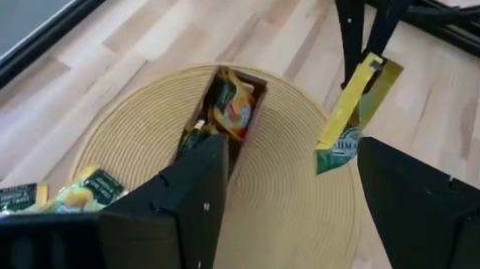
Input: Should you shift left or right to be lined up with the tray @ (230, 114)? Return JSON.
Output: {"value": "left"}
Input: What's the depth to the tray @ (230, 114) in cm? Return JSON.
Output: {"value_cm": 39.6}
